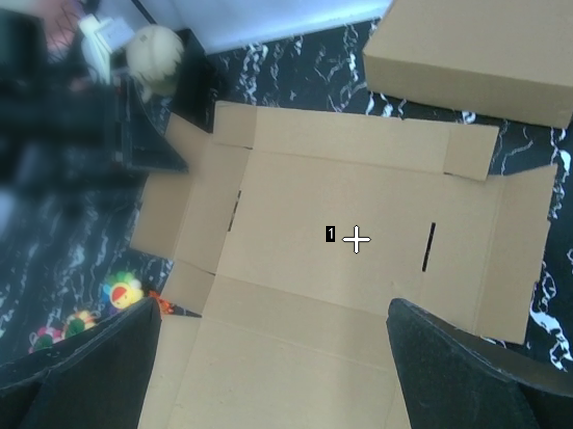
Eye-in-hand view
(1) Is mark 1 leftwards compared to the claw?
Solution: No.
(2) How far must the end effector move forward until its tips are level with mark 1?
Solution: About 25.8 centimeters.
